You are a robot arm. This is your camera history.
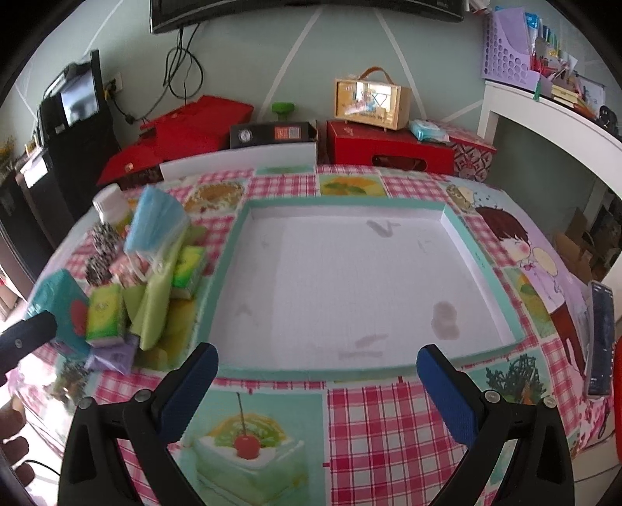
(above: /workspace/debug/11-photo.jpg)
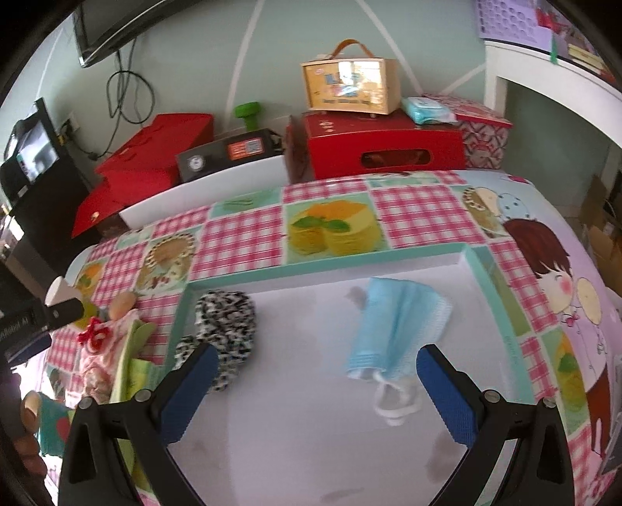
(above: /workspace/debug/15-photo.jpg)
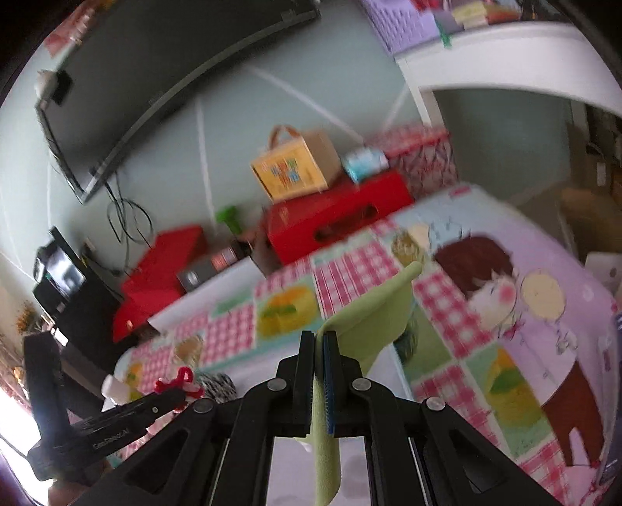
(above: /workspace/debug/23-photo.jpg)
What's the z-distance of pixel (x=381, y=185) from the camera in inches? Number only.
19.1
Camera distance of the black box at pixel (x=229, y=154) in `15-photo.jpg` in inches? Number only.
14.4
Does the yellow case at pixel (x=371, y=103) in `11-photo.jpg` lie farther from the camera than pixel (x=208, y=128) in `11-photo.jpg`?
Yes.
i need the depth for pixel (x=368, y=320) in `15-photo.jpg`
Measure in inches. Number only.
7.1
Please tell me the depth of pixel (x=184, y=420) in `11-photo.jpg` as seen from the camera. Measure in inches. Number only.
2.6
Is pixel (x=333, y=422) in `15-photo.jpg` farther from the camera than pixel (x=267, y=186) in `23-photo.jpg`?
No.
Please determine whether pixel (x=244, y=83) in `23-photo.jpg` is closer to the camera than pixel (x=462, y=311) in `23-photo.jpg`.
No.
